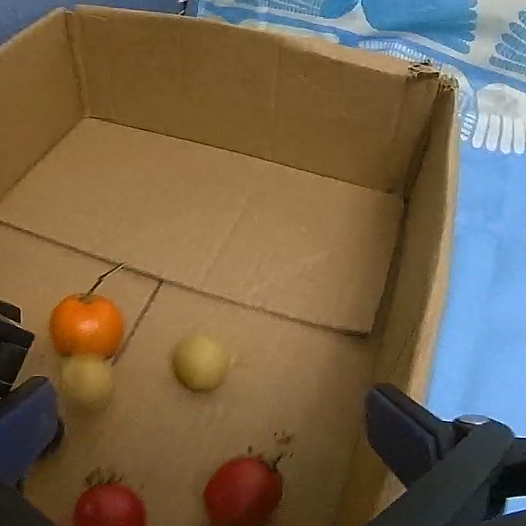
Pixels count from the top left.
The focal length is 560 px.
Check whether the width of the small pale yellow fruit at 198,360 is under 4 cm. Yes
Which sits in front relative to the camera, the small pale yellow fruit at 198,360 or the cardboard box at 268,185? The small pale yellow fruit is the nearer one.
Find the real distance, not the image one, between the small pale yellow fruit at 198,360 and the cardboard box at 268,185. They're about 16.0 cm apart.
